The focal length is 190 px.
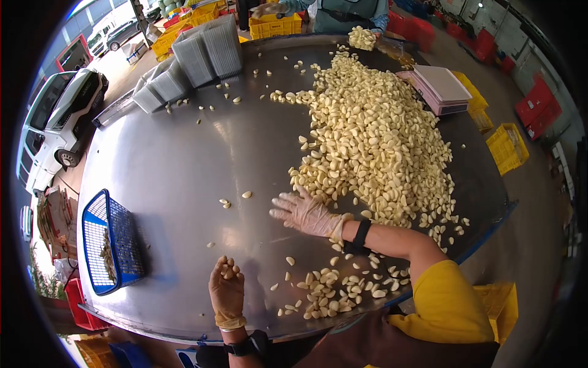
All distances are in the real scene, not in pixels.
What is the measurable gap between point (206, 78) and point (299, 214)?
0.73 meters

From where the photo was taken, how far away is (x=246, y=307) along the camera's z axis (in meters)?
0.51

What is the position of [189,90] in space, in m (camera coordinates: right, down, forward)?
(-0.548, -0.448, 0.692)

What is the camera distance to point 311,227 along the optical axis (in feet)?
1.52

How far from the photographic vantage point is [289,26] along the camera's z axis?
155.3 centimetres

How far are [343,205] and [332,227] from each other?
0.12 m

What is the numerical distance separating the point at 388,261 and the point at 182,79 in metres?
1.07

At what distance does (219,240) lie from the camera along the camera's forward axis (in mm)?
1125

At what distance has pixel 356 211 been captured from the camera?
53.4 cm

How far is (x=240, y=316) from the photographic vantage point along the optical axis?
0.30 m

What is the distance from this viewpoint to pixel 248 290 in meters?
0.52

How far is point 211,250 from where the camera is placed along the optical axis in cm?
101.8

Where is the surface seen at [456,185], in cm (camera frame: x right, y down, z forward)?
(78.4, 0.3, 73.6)

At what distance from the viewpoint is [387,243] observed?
36.1 centimetres

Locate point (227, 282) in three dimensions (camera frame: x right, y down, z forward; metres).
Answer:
(-0.172, 0.218, 0.354)
